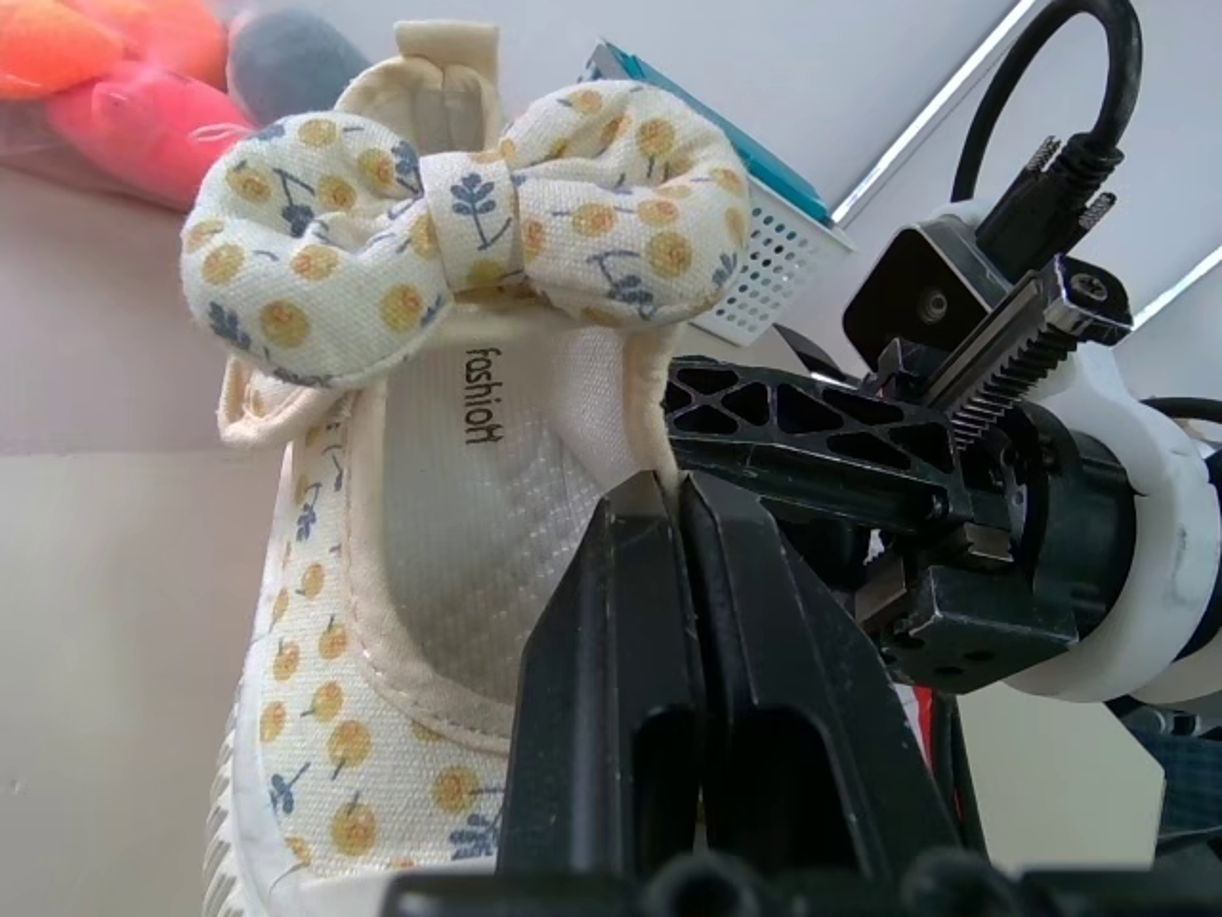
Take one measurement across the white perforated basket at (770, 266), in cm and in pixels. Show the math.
True span ≈ 11.8 cm
Edge pixels: (727, 339), (802, 215)
Span in the image = sqrt((802 - 727)^2 + (339 - 215)^2) = 145 px
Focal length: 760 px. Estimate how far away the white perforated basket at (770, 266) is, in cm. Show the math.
Depth = focal length * true span / span in the image = 760 * 11.8 / 145 = 61.8 cm
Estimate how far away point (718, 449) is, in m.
0.123
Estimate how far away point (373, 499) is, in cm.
11.7
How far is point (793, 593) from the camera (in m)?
0.069
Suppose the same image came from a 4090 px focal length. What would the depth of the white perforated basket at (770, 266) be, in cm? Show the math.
Depth = focal length * true span / span in the image = 4090 * 11.8 / 145 = 332.8 cm
